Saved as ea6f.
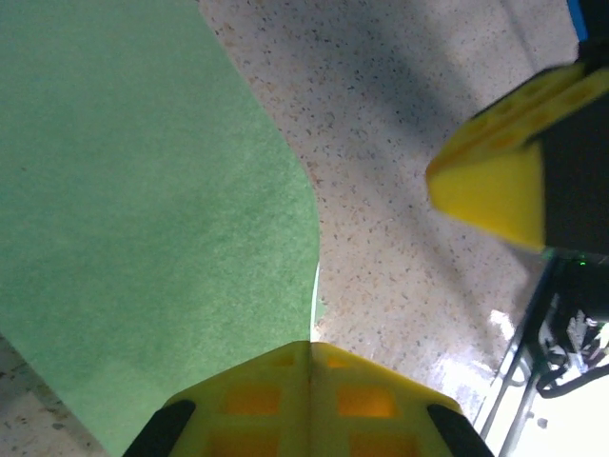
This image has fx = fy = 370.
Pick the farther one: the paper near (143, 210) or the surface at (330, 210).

surface at (330, 210)

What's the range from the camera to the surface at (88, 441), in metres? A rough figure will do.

0.12

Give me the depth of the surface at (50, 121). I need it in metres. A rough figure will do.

0.12

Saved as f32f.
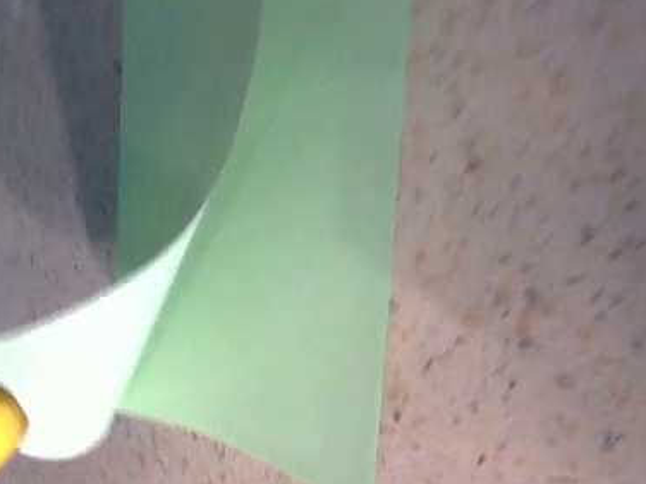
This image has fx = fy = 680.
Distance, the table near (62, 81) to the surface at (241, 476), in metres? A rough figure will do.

0.15

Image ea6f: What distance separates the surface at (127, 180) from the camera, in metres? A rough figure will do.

0.13

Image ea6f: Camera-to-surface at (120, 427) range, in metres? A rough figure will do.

0.12

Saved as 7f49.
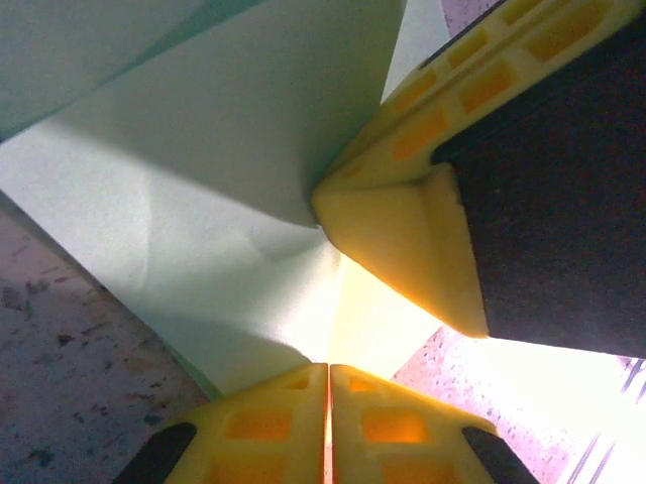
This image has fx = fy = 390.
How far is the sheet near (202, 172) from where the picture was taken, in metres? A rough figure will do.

0.07

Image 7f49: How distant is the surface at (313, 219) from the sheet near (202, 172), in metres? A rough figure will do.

0.03

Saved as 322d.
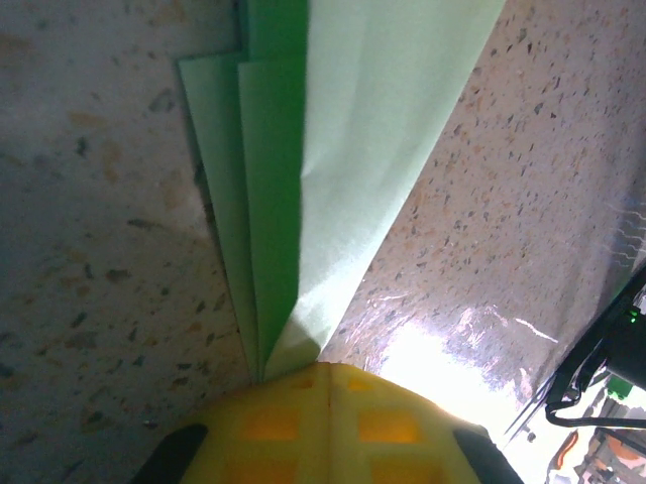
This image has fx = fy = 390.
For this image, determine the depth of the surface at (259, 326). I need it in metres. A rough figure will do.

0.07

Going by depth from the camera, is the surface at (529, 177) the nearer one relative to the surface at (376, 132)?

No.

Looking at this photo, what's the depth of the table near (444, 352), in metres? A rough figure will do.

0.14

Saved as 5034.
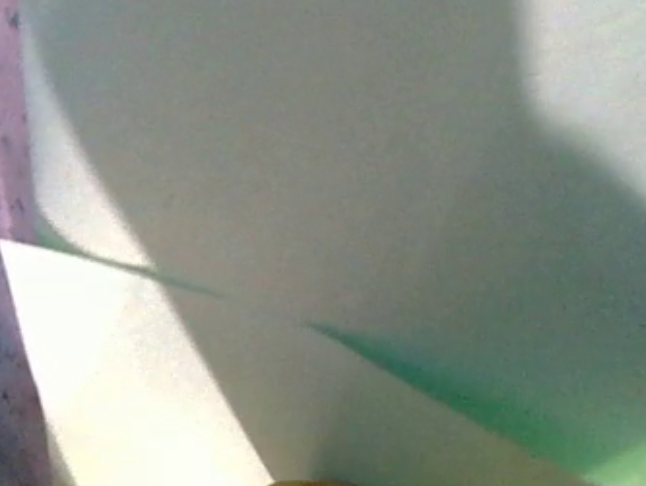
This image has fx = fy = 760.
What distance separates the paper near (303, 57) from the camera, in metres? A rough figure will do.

0.08

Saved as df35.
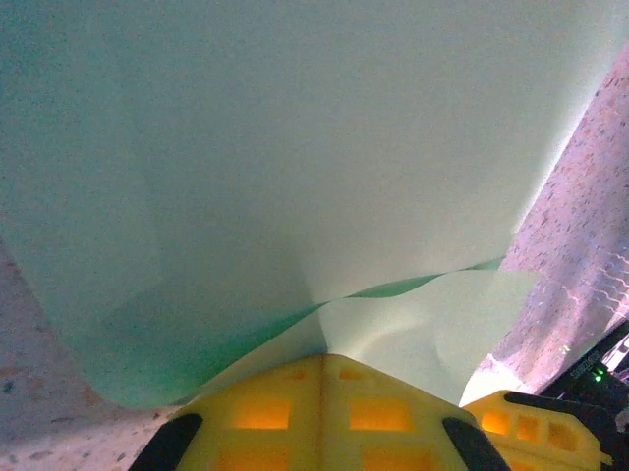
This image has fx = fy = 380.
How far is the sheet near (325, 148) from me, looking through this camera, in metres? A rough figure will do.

0.06

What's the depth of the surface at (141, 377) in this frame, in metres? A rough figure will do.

0.06

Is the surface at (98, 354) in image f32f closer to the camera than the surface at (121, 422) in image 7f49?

No.

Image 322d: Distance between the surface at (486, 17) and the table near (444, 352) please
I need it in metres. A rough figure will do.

0.11

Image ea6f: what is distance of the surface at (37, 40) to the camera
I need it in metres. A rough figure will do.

0.12

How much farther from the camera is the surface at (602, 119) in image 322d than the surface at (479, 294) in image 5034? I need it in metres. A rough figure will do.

0.07

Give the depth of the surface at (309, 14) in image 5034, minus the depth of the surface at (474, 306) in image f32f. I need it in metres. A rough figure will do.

-0.06

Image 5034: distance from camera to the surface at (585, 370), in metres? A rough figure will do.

0.07

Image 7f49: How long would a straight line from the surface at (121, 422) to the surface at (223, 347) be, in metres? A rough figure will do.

0.02

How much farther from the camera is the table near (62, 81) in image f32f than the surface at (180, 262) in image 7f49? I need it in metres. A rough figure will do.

0.17

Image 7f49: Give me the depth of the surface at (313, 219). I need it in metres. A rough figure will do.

0.09

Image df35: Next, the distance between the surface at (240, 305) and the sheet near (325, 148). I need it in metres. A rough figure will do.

0.03

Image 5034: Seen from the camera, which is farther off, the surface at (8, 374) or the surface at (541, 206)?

surface at (8, 374)

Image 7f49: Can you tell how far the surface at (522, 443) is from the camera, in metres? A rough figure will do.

0.17

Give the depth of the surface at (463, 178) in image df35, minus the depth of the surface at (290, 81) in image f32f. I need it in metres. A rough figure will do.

-0.08

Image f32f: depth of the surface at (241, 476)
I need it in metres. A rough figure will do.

0.19

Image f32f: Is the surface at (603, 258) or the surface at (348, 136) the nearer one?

surface at (603, 258)

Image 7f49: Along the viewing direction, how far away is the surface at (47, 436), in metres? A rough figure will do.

0.06

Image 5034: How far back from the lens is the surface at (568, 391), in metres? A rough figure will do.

0.07

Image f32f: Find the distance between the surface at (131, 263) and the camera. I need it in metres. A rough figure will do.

0.22

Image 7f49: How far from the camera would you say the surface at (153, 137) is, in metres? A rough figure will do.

0.07

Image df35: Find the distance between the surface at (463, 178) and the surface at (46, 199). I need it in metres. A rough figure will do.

0.08

